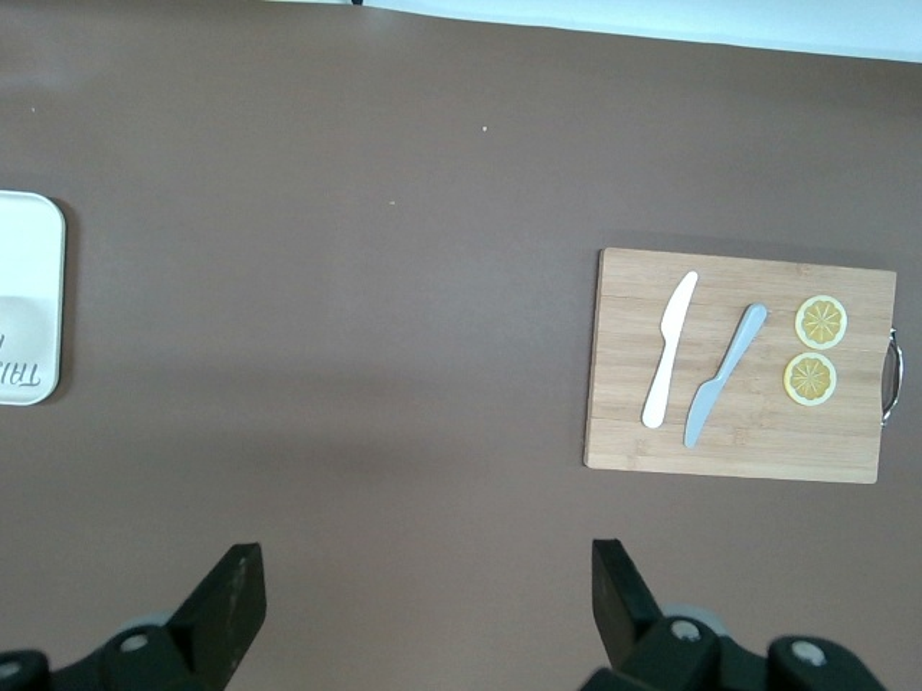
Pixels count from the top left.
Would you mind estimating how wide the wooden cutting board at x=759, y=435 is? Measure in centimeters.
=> 32.5 cm
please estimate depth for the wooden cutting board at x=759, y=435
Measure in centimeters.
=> 60.8 cm
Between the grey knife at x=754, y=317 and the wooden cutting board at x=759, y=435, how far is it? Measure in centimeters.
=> 13.0 cm
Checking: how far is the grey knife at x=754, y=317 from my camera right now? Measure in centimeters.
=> 59.9 cm
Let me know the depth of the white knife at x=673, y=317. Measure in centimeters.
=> 59.8 cm
